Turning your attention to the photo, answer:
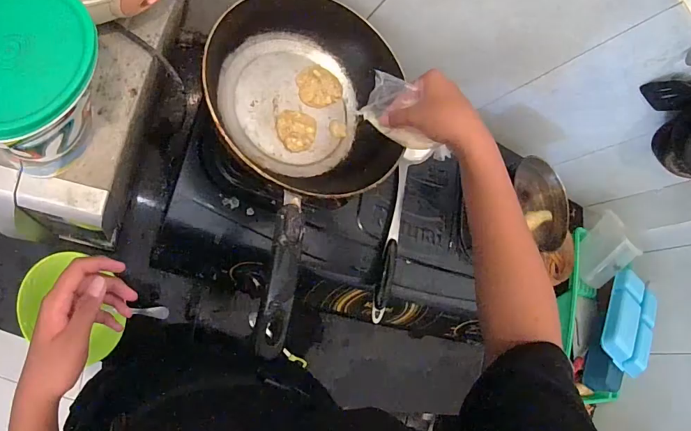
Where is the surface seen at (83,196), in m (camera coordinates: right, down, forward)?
(-0.227, -0.018, 0.323)

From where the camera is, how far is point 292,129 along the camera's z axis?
1.839 feet

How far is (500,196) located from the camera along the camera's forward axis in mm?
413

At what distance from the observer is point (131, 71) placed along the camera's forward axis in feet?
1.186

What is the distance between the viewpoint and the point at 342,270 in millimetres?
632

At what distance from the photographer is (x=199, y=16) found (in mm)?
637

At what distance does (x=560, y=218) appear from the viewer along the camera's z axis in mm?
761

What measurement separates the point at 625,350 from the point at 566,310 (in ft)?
0.611

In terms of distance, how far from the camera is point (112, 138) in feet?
1.127

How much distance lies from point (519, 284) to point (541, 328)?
5.5 cm

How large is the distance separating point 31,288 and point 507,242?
1.878ft

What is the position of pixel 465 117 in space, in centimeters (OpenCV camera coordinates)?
(13.0, -10.3, 43.8)

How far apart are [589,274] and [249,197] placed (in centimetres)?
87.6

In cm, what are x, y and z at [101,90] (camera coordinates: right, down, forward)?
(-22.5, -12.1, 34.5)

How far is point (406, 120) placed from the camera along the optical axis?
1.624ft

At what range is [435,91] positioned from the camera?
1.522ft
